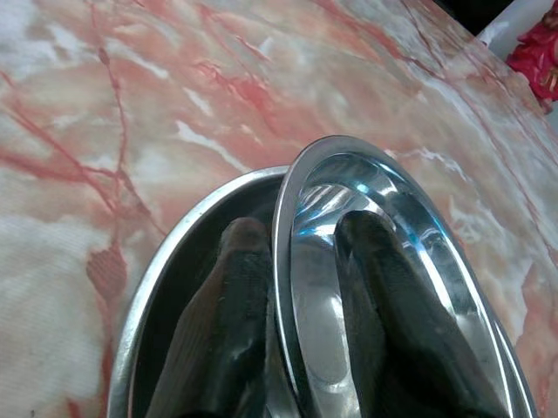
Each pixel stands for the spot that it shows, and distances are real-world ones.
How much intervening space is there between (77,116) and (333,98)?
7.78 inches

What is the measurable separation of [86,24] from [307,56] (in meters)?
0.18

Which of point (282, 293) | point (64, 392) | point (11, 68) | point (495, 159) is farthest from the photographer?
point (495, 159)

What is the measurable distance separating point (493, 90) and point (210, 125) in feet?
1.90

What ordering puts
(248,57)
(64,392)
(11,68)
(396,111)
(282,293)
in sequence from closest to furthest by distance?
(282,293) < (64,392) < (11,68) < (248,57) < (396,111)

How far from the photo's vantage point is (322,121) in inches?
10.56

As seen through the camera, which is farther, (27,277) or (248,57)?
(248,57)

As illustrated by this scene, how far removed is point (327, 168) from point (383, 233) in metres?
0.06

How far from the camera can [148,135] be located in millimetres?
181

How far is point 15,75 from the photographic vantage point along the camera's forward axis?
16.1cm

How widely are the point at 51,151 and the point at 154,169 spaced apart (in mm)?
44

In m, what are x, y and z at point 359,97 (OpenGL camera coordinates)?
(0.074, 0.102, -0.319)

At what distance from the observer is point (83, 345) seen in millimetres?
120

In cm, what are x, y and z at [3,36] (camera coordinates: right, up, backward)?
(-13.4, 8.4, -16.9)

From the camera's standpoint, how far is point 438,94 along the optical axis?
0.43 meters

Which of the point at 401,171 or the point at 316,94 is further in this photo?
the point at 316,94

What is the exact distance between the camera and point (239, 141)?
0.21 m

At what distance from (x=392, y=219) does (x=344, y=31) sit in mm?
287

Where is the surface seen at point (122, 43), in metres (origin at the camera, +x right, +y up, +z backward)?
(-0.093, 0.098, -0.205)

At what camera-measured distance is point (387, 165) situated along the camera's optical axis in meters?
0.16

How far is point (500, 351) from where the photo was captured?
17.0 centimetres

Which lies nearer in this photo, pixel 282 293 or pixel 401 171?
pixel 282 293

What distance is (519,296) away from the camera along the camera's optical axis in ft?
0.94
